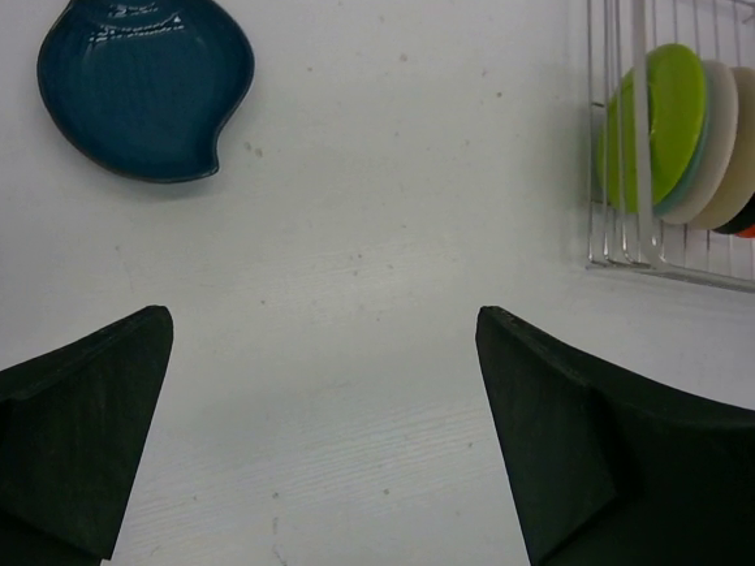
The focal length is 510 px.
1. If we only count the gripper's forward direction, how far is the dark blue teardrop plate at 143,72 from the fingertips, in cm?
Measured along the approach axis, the fingertips are short of the dark blue teardrop plate at 143,72 by 28.8 centimeters.
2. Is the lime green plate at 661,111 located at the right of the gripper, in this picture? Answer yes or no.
Yes.
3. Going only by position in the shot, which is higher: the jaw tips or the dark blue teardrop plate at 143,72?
In the shot, the dark blue teardrop plate at 143,72 appears higher than the jaw tips.
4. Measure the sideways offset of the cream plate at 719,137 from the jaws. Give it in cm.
Measured sideways from the fingers, the position of the cream plate at 719,137 is 30.7 centimeters right.
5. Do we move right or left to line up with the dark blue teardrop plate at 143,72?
For alignment with the dark blue teardrop plate at 143,72, the direction of travel is left.
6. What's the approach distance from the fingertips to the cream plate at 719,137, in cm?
Along where the gripper points, the separation between its tips and the cream plate at 719,137 is 24.8 centimeters.
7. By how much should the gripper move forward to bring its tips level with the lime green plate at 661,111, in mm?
Counting only the direction the gripper points, the lime green plate at 661,111 is ahead of the jaw tips by 279 millimeters.
